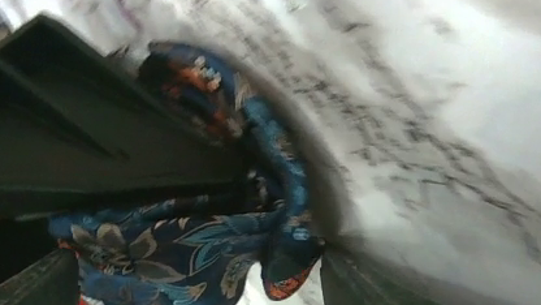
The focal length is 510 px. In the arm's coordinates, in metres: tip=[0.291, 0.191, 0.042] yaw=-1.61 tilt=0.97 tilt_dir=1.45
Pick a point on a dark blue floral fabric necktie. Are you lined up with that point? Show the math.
Dark blue floral fabric necktie: pixel (164, 265)
Spot straight below the gripper: (201, 256)
Gap right in the picture: about -0.001 m
Gap up in the picture: about 0.004 m
Picture right, in the arm's axes = (cos(yaw), sin(yaw)) = (cos(-1.61), sin(-1.61)) = (-0.039, -0.999)
Picture up, in the arm's axes = (-sin(yaw), cos(yaw)) = (0.999, -0.039)
Move = gap right * picture right + gap up * picture up = -0.001 * (-0.039, -0.999) + 0.004 * (0.999, -0.039) = (0.004, 0.001) m
Target = tip + move = (0.291, 0.191) + (0.004, 0.001) = (0.295, 0.192) m
Length of the move = sqrt(0.004^2 + 0.001^2) = 0.004 m
Lined up (within 0.02 m)? 0.004 < 0.02, so yes
